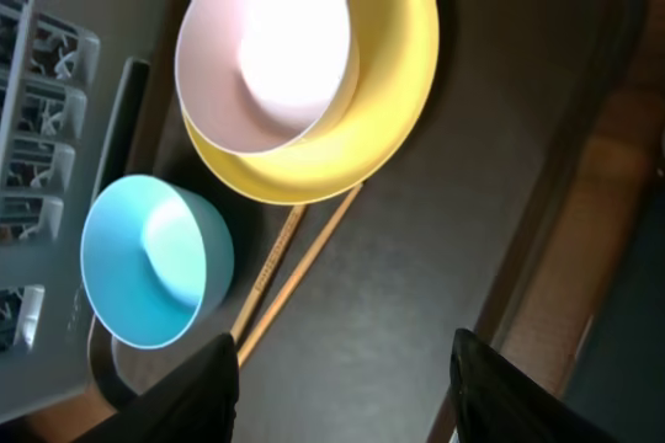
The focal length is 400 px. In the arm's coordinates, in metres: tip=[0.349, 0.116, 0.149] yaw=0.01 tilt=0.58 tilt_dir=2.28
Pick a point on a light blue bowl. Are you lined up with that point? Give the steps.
Light blue bowl: pixel (158, 246)
Spot straight below the gripper: (438, 278)
Offset right in the picture: about -0.222 m
Offset up in the picture: about 0.013 m
Picture right, in the arm's axes = (cos(yaw), sin(yaw)) = (cos(0.01), sin(0.01)) = (1.000, 0.010)
Picture up, in the arm's axes = (-sin(yaw), cos(yaw)) = (-0.010, 1.000)
Move = offset right * picture right + offset up * picture up = -0.222 * (1.000, 0.010) + 0.013 * (-0.010, 1.000) = (-0.222, 0.011) m
Goal = tip + move = (0.349, 0.116) + (-0.222, 0.011) = (0.127, 0.127) m
Distance to move = sqrt((-0.222)^2 + 0.011^2) = 0.222 m
Lined up (within 0.02 m)? 0.222 >= 0.02, so no
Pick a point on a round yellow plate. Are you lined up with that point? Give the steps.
Round yellow plate: pixel (299, 174)
Spot straight below the gripper: (438, 278)
Offset right in the picture: about -0.090 m
Offset up in the picture: about 0.066 m
Picture right, in the arm's axes = (cos(yaw), sin(yaw)) = (cos(0.01), sin(0.01)) = (1.000, 0.010)
Picture up, in the arm's axes = (-sin(yaw), cos(yaw)) = (-0.010, 1.000)
Move = offset right * picture right + offset up * picture up = -0.090 * (1.000, 0.010) + 0.066 * (-0.010, 1.000) = (-0.091, 0.065) m
Goal = tip + move = (0.349, 0.116) + (-0.091, 0.065) = (0.258, 0.181) m
Distance to move = sqrt((-0.091)^2 + 0.065^2) = 0.112 m
Lined up (within 0.02 m)? 0.112 >= 0.02, so no
